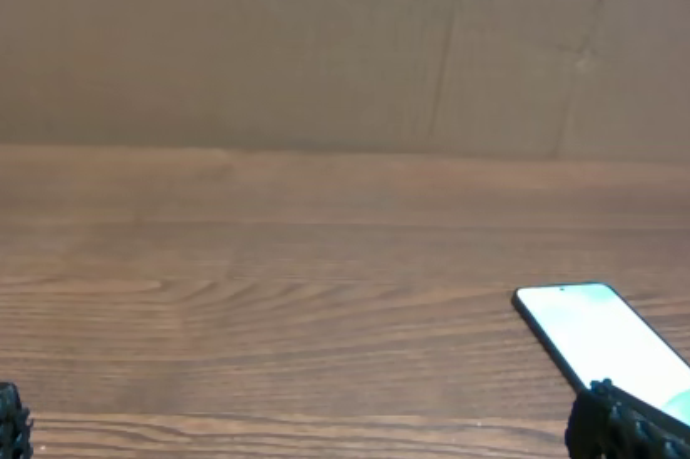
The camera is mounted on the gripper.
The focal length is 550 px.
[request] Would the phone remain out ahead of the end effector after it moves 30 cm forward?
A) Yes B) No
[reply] B
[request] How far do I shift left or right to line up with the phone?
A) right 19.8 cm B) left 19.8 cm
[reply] A
